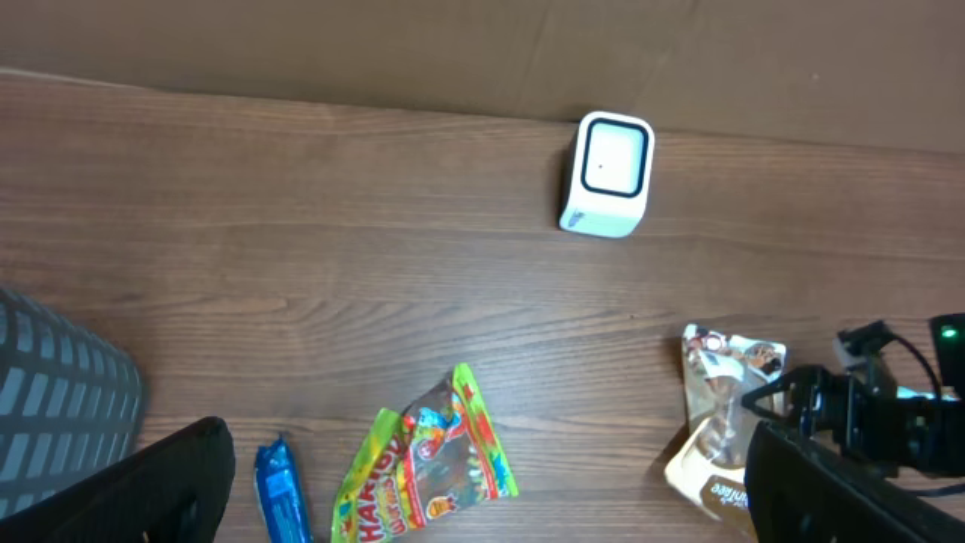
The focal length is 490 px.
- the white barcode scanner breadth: 9.4 cm
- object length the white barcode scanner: 14.0 cm
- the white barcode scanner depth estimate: 55.0 cm
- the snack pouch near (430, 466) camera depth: 44.5 cm
